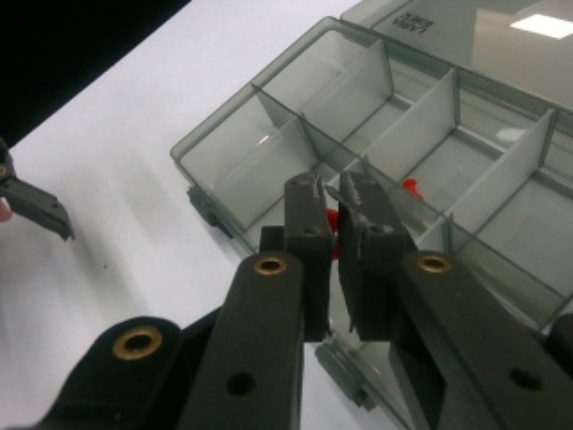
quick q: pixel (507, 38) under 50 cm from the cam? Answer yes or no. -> Yes.
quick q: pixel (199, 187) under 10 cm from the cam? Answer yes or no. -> No.
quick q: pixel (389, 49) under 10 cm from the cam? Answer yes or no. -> No.
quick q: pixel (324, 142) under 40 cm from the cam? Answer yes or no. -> Yes.
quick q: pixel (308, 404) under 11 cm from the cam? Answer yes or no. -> No.
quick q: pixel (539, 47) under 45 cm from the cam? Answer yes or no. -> Yes.
